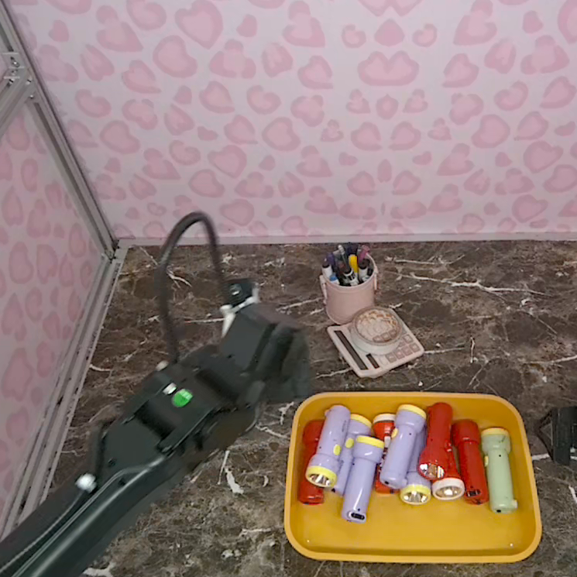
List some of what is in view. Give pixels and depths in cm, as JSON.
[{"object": "pink metal pen bucket", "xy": [346, 306], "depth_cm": 106.6}]
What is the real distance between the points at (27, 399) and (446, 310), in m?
0.763
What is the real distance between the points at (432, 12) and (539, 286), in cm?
55.0
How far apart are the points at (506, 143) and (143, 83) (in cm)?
66.3
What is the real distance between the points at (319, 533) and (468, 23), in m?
0.828
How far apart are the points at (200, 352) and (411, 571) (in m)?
0.437
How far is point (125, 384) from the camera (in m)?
1.019
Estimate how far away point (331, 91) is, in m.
1.014
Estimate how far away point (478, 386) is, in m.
1.007
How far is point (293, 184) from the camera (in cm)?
116.5
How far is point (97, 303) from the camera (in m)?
1.177
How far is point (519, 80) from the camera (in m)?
1.003
